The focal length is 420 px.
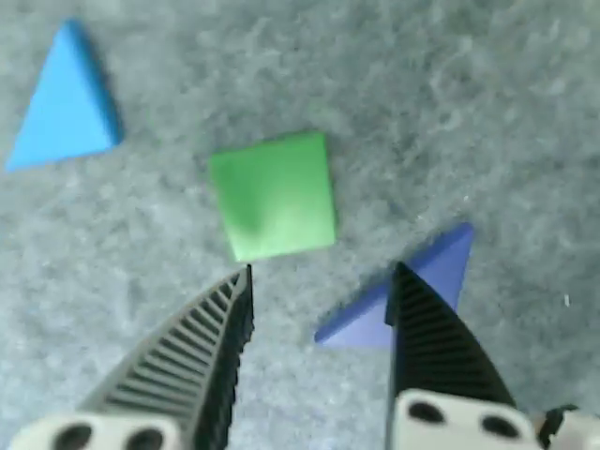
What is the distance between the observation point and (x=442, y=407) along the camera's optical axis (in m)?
0.07

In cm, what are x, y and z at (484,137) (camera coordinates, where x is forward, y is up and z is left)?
(13.4, 2.8, -5.9)

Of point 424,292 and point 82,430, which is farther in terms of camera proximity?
point 424,292

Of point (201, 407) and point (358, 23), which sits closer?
point (201, 407)

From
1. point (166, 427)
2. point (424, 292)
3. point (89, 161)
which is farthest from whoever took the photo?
point (89, 161)

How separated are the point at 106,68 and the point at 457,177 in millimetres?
115

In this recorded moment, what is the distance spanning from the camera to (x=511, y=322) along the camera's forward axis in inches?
6.42

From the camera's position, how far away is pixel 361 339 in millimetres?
158

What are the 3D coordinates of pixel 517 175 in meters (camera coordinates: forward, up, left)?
(0.140, 0.017, -0.072)

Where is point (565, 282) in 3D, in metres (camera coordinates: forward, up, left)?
(0.156, -0.021, -0.098)

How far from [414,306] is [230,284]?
4.9 centimetres

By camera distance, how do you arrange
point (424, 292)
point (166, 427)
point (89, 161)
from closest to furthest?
point (166, 427) < point (424, 292) < point (89, 161)

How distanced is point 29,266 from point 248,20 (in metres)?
0.12

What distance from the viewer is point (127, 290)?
0.16m

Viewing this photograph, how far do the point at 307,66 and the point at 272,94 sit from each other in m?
0.01

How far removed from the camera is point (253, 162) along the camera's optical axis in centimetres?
13.2

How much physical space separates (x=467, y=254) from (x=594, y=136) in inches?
2.11

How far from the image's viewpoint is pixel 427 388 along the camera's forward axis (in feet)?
0.27

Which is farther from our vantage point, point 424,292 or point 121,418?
point 424,292

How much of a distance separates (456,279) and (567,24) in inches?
3.32

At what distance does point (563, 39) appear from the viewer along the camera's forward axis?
0.405 ft

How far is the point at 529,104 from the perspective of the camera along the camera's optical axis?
0.13 meters

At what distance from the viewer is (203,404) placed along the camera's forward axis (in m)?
0.08
